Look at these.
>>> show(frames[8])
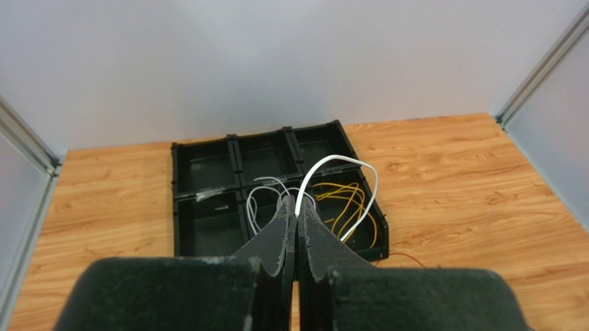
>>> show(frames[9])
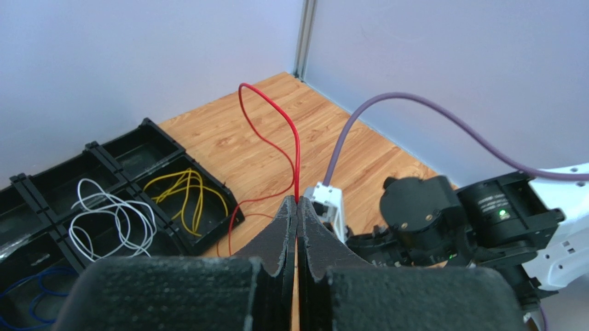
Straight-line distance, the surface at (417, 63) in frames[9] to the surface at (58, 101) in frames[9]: 78.3 cm.
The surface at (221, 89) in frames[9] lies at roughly 83.8 cm from the camera.
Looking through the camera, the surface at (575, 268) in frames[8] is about 59.1 cm away.
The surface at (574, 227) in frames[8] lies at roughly 64.9 cm from the camera.
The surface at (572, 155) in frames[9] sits 60.7 cm from the camera.
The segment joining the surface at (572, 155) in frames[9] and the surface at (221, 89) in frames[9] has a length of 83.6 cm.
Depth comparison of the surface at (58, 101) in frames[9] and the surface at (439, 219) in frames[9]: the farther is the surface at (58, 101) in frames[9].
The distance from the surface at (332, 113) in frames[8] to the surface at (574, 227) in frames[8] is 59.2 cm.
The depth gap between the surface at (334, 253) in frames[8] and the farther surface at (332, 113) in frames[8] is 66.2 cm.
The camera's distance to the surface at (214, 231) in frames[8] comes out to 57.9 cm.
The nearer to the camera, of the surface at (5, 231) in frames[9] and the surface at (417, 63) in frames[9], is the surface at (5, 231) in frames[9].
